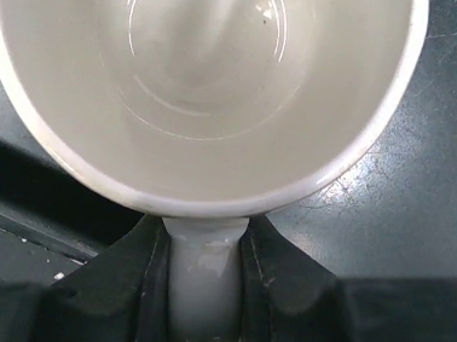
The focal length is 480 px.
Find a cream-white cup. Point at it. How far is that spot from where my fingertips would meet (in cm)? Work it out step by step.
Where the fingertips would meet: at (206, 206), depth ≈ 14.9 cm
Cream-white cup: at (204, 19), depth ≈ 14.5 cm
Forward = object depth - fingertip depth = 14.5 - 14.9 = -0.4 cm
Right of the fingertips ≈ 0.0 cm
Down from the fingertips ≈ -5.7 cm
Distance = sqrt(forward^2 + right^2 + down^2) = sqrt((-0.4)^2 + 0.0^2 + (-5.7)^2) = 5.7 cm
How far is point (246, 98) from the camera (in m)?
0.147
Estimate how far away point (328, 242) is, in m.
0.182
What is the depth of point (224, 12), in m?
0.145
